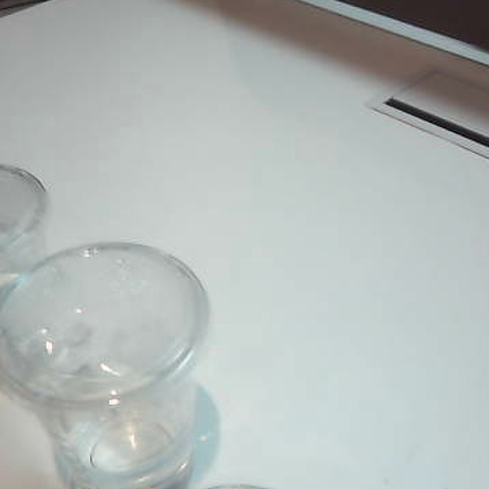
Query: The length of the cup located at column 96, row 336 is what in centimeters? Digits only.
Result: 12.5
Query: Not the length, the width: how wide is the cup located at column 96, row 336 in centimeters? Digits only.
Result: 8.5
